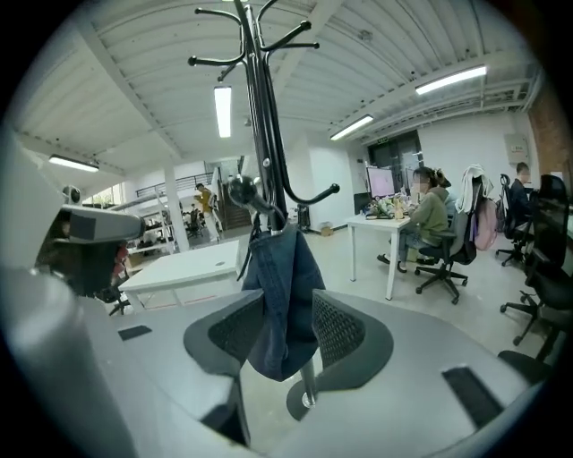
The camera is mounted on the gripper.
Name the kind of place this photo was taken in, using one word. Office
Say the depth of the black coat rack at <260, 134>. 0.7 ft
Find the distance between the black coat rack at <260, 134> and the surface at <389, 194>. 6.3 ft
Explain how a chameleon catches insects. A chameleon catches insects by shooting out its long, sticky tongue.
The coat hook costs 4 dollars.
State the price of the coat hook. 4 dollars
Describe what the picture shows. A wide fisheye view shows a black coat stand with dark blue fabric hanging on it between the gripper's fingers, with white desks, office chairs and people in the background.
Who's farther from the camera here, the surface at <389, 194> or the surface at <170, 178>? the surface at <170, 178>
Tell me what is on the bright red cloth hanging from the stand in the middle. The cloth hanging from the stand in the middle is dark blue, not bright red.
